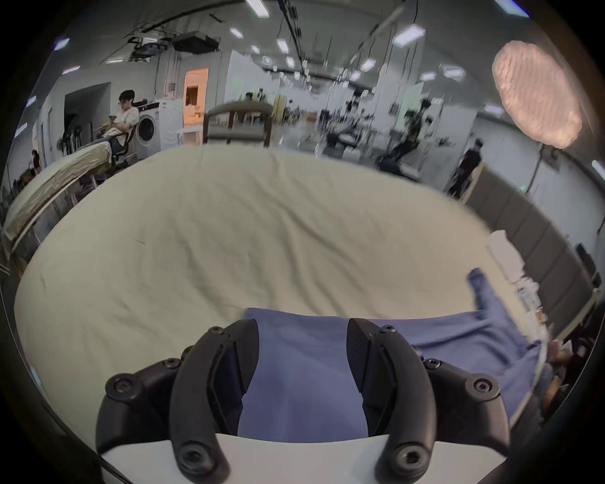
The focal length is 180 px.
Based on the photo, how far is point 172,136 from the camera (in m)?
1.834

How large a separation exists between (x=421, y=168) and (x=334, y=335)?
3.855 meters

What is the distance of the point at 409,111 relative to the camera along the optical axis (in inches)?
73.03

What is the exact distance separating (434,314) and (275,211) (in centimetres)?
35.6

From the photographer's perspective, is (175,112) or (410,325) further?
(175,112)

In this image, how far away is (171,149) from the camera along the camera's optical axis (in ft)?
2.247

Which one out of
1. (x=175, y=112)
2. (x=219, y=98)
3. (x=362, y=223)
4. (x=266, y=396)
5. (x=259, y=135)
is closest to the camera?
(x=266, y=396)

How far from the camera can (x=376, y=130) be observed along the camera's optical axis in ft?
9.953

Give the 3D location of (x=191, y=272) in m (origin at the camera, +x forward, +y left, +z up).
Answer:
(0.217, 0.155, -0.042)

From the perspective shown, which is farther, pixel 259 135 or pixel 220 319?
pixel 259 135

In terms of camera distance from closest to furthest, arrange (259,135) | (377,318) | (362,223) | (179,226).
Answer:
(377,318) → (179,226) → (362,223) → (259,135)

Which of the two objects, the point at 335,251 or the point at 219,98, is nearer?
the point at 335,251

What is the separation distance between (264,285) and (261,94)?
7.843 metres

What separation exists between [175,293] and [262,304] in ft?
0.386

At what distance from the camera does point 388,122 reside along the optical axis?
14.333 feet

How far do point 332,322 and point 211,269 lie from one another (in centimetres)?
17.5

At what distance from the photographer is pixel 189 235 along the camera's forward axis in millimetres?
268

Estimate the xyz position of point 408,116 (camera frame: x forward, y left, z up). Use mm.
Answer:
(1914, -1564, 1872)

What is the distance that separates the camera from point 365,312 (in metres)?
0.220

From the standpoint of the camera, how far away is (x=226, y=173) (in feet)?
1.579

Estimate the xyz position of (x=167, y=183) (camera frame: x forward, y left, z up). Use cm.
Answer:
(39.6, 38.5, 16.8)

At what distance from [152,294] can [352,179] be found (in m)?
0.666

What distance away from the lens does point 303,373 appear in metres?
0.150
